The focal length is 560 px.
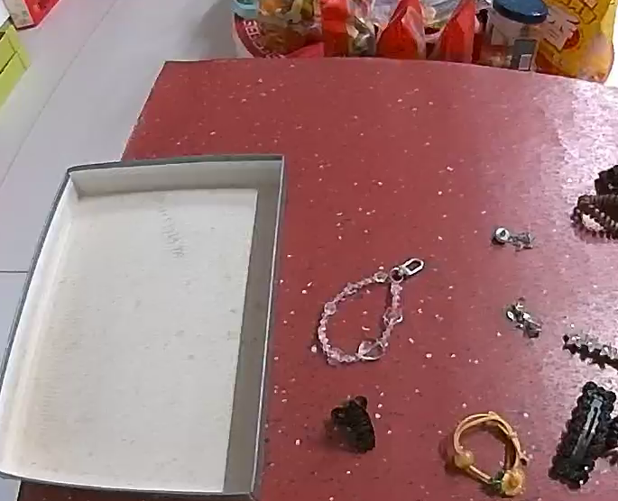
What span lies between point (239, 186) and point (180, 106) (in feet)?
0.517

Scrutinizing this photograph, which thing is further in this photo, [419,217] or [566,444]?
[419,217]

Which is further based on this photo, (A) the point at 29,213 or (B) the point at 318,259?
(A) the point at 29,213

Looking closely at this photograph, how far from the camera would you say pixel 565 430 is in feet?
1.174

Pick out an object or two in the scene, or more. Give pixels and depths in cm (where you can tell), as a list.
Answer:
- pink bead bracelet [365, 313]
- grey tray [14, 366]: 39.4 cm
- black barrette [581, 432]: 34.8 cm
- yellow hair tie [487, 450]

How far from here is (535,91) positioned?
1.904 ft

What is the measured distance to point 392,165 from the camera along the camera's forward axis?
51.8 cm

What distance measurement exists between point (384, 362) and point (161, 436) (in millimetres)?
173

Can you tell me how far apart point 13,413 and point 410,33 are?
69.8 cm

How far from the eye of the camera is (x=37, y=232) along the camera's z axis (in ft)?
4.138

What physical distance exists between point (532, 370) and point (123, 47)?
1733 mm

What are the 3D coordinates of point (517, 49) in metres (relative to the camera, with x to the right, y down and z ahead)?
(0.341, -0.349, 0.846)

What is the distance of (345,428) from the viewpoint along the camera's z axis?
1.221 feet

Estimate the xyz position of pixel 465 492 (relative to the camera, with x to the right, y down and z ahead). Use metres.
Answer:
(0.107, 0.160, 0.339)

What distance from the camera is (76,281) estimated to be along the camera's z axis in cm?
46.0

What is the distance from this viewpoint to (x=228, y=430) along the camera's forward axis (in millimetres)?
375

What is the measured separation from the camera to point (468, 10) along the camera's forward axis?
0.758 metres

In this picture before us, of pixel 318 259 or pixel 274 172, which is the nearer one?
pixel 318 259
